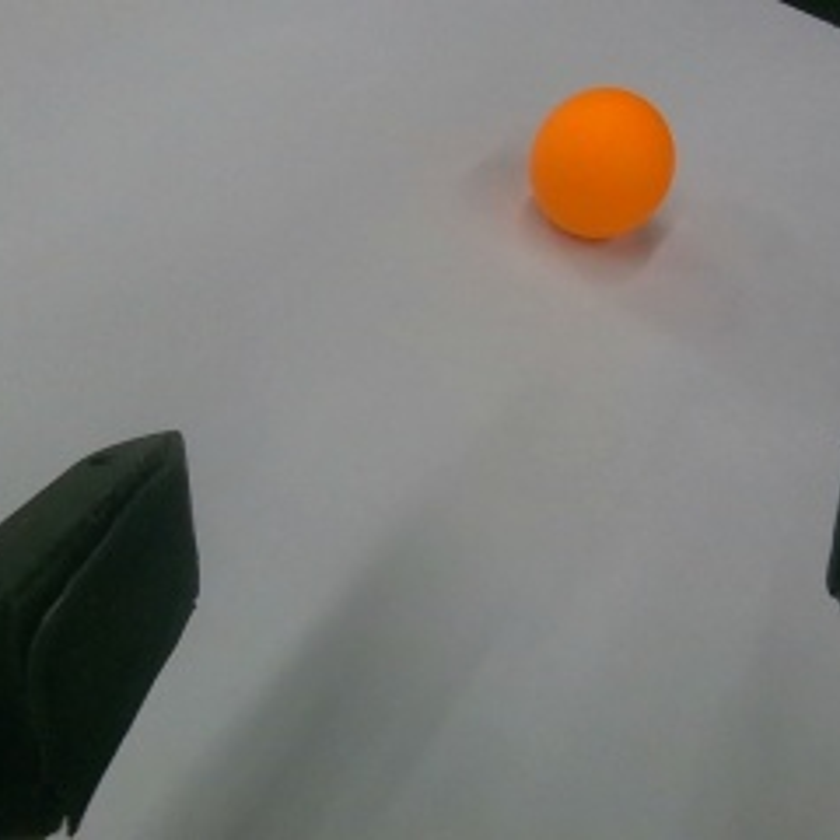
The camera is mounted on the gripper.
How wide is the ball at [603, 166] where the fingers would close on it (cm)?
roughly 3.9 centimetres
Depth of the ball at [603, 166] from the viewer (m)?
I'd say 0.198 metres.
